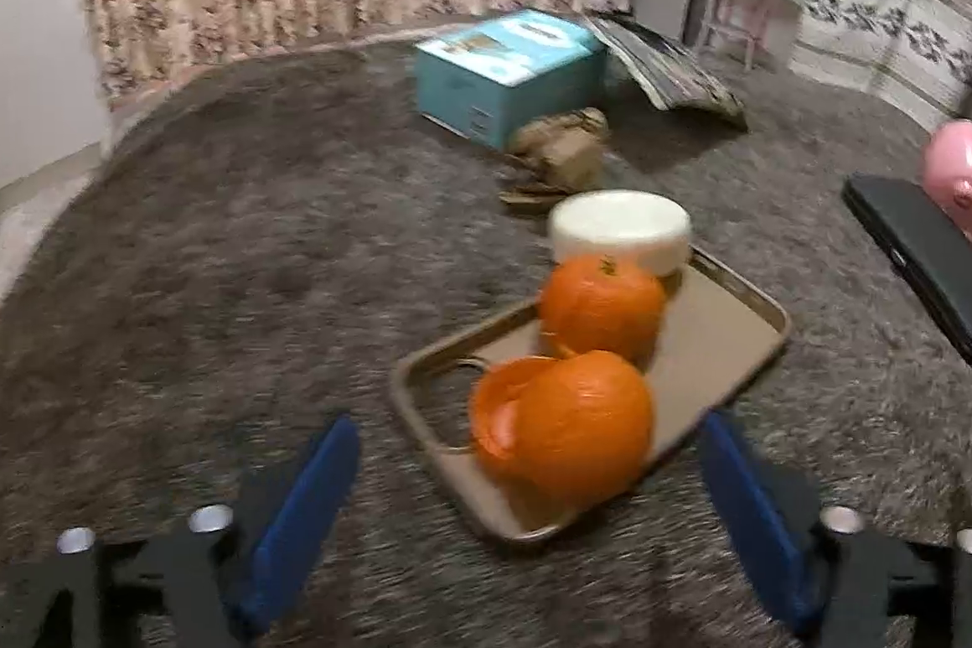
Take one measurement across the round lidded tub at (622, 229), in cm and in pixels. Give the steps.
Actual size ≈ 5.9 cm
Edge pixels: (548, 219), (691, 240)
Size in pixels = √((691 − 548)² + (240 − 219)²) = 145 px
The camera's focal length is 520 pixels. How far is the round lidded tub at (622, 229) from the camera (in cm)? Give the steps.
Distance from the camera = focal length × actual size ÷ size in pixels = 520 × 5.9 ÷ 145 = 21.2 cm
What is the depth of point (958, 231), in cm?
25.3
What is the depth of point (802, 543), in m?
0.065
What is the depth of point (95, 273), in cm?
18.2
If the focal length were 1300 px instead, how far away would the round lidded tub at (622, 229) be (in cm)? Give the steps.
Distance from the camera = focal length × actual size ÷ size in pixels = 1300 × 5.9 ÷ 145 = 52.9 cm
